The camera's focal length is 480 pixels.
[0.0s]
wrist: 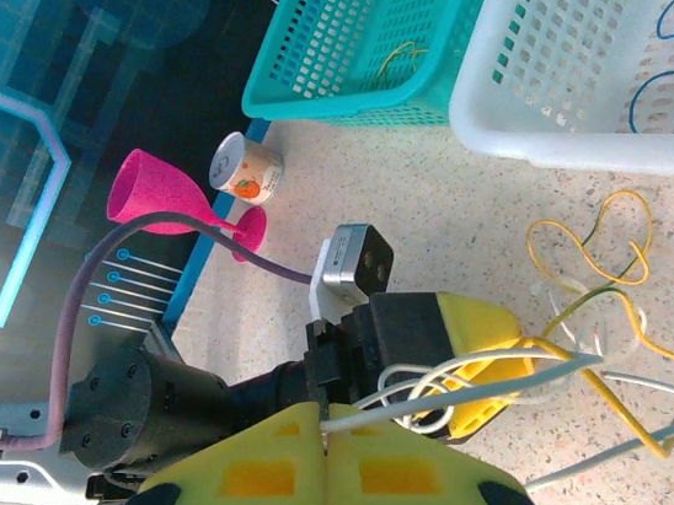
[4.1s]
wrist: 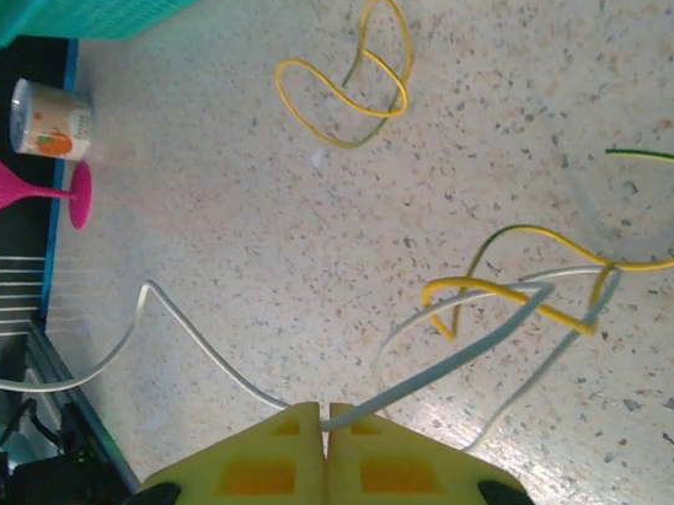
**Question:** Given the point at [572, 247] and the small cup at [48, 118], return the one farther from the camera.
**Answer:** small cup at [48, 118]

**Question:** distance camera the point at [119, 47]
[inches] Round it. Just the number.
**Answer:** 18

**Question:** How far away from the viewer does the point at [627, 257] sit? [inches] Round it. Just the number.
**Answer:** 6

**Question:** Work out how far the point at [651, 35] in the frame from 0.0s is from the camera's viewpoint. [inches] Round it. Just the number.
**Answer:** 12

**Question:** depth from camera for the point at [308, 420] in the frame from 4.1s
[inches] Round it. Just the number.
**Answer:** 3

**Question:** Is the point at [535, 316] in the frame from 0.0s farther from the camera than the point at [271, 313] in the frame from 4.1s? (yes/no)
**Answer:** yes

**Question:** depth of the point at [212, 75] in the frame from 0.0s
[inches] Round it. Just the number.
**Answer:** 27

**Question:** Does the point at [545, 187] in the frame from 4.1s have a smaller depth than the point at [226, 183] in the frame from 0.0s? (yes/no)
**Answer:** yes

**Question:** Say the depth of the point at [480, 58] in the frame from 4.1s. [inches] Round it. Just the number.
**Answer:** 7

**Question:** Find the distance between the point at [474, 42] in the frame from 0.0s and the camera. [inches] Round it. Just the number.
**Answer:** 11

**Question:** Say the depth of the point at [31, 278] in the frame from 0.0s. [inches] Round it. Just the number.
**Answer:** 25

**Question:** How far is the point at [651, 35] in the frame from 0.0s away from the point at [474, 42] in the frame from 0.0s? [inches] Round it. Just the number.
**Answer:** 5

